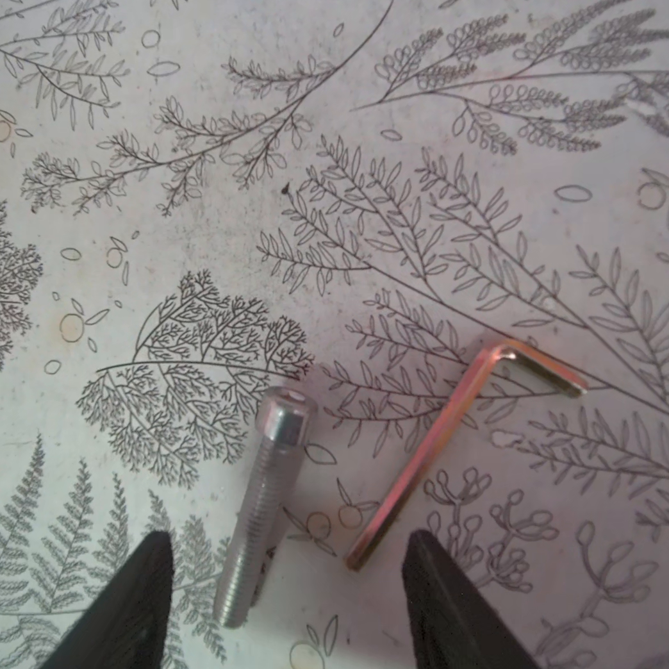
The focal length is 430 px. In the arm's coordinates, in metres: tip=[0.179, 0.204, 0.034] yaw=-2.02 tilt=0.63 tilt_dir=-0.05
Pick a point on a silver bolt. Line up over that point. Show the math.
Silver bolt: at (272, 488)
Where the gripper would land: (309, 518)
Offset right in the image ≈ -0.008 m
Offset up in the image ≈ 0.010 m
Image right, in the arm's axes = (cos(yaw), sin(yaw)) = (cos(-2.02), sin(-2.02)) = (-0.434, -0.901)
Image up, in the arm's axes = (-sin(yaw), cos(yaw)) = (0.901, -0.434)
Move = offset right × image right + offset up × image up = -0.008 × (-0.434, -0.901) + 0.010 × (0.901, -0.434) = (0.012, 0.003) m
Goal = tip + move = (0.179, 0.204) + (0.012, 0.003) = (0.191, 0.207) m
Length of the move = √(0.012² + 0.003²) = 0.012 m
Lined up to begin with (within 0.02 m)? 0.012 < 0.02, so yes
